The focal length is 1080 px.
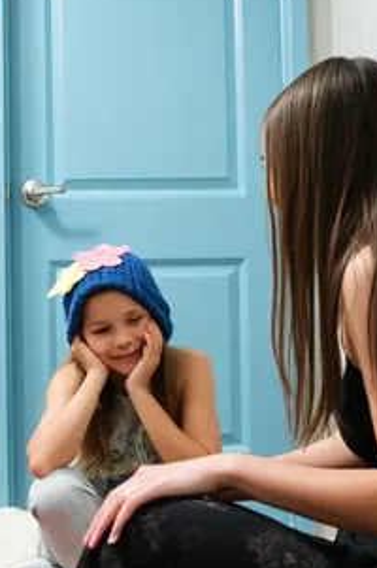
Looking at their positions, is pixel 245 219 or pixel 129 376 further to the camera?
pixel 245 219

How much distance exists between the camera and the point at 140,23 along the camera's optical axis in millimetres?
2825

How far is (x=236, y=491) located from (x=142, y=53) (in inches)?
75.8

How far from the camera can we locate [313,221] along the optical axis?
1.10 m

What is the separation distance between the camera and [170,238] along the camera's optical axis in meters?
2.79

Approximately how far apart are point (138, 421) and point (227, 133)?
1164mm

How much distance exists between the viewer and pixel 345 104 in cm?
109

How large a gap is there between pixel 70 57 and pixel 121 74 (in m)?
0.14

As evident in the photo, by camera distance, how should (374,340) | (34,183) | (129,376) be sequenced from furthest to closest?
(34,183), (129,376), (374,340)

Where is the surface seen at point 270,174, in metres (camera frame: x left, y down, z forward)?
(-0.09, -0.12, 1.14)

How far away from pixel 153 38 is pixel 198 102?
0.67ft

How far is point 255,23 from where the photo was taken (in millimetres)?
2856

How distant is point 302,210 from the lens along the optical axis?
110 cm

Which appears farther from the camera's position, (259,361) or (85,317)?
(259,361)

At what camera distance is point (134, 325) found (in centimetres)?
184

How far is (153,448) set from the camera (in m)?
1.87

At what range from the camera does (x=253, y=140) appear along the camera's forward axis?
283 centimetres

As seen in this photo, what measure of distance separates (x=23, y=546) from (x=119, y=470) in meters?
0.50

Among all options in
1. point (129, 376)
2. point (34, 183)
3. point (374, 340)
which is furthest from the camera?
point (34, 183)

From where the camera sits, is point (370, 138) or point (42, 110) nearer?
point (370, 138)

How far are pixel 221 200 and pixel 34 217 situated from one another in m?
0.49

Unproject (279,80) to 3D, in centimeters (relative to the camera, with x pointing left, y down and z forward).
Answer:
(-24, -54, 286)

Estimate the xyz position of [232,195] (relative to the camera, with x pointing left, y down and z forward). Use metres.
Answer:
(-0.11, -0.23, 2.82)
